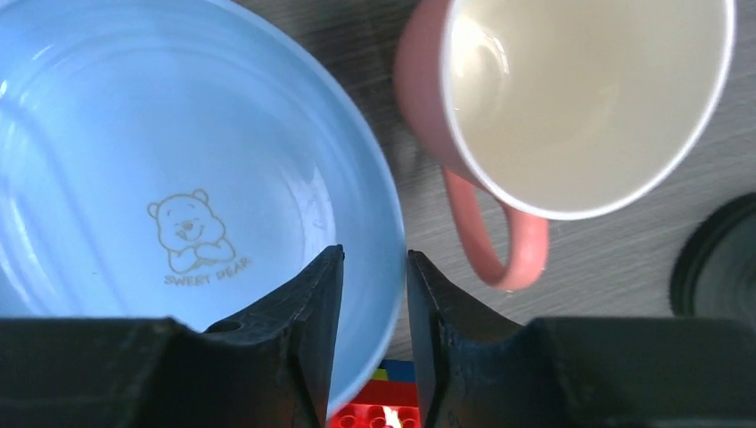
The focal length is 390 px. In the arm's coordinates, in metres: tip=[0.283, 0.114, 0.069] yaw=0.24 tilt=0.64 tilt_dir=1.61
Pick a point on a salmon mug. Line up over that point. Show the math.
Salmon mug: pixel (571, 99)
Spot straight below the gripper: (363, 231)
Offset right in the picture ≈ 0.082 m
Offset up in the picture ≈ 0.060 m
Picture right, in the arm's axes = (cos(yaw), sin(yaw)) = (cos(0.24), sin(0.24)) = (0.971, 0.238)
Picture up, in the arm's axes = (-sin(yaw), cos(yaw)) = (-0.238, 0.971)
Move = offset right × picture right + offset up × picture up = 0.082 × (0.971, 0.238) + 0.060 × (-0.238, 0.971) = (0.065, 0.078) m
New position = tip + move = (0.283, 0.114) + (0.065, 0.078) = (0.348, 0.192) m
Length of the move = √(0.065² + 0.078²) = 0.102 m
Lined up to begin with (within 0.02 m)? 0.102 ≥ 0.02, so no
